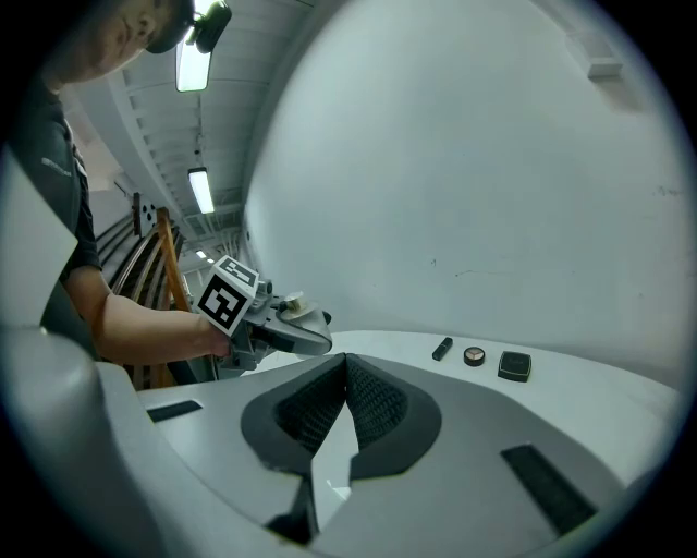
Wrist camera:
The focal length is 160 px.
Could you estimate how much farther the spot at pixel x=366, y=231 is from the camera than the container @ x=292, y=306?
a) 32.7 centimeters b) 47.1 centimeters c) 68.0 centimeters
a) 32.7 centimeters
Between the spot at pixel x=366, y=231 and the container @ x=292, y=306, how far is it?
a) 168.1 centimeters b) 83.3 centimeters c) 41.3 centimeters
c) 41.3 centimeters
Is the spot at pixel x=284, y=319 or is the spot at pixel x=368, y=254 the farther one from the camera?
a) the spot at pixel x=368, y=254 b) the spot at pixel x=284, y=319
a) the spot at pixel x=368, y=254
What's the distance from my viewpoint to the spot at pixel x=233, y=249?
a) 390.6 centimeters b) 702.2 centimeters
a) 390.6 centimeters
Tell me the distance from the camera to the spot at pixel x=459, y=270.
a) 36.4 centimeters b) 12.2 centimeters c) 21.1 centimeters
a) 36.4 centimeters
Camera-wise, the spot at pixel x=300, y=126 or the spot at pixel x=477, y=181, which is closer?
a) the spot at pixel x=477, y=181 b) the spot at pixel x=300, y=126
a) the spot at pixel x=477, y=181
